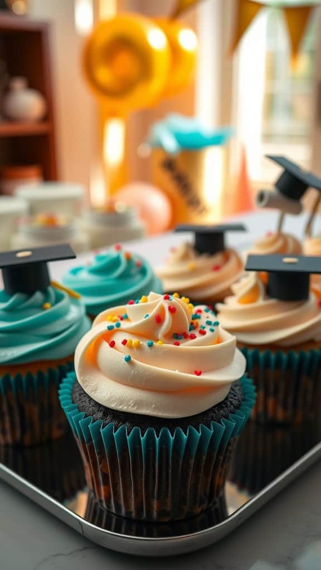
> width check, the cupcake at (157, 407) vs 40 millimetres: is it wider
Yes.
> The length of the white frosting swirl at (158, 362) is what in millimetres?
66
> Measure the teal cupcake liner at (155, 461) to the white frosting swirl at (158, 362), straight line. Use millimetres.
38
